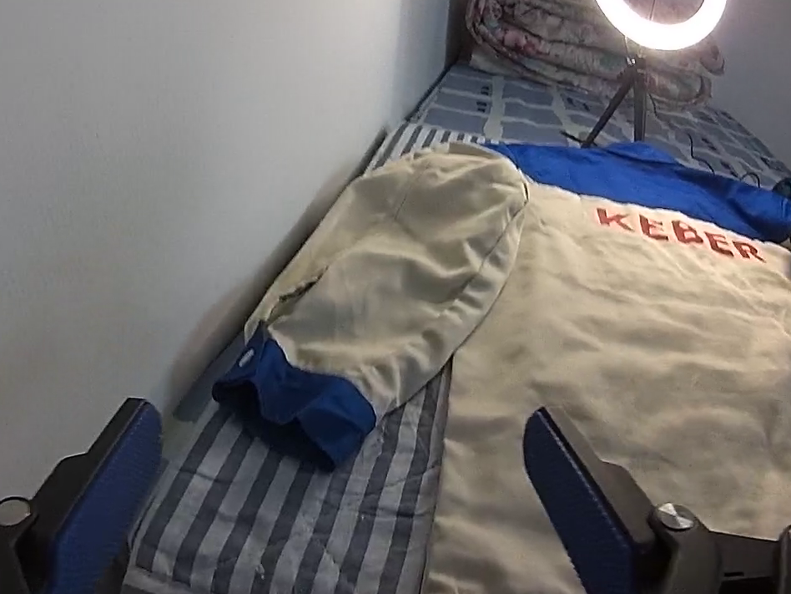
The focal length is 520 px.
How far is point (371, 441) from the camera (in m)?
0.315
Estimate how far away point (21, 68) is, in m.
0.162
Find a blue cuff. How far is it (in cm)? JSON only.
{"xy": [319, 418], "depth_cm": 30.9}
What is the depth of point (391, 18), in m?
0.697
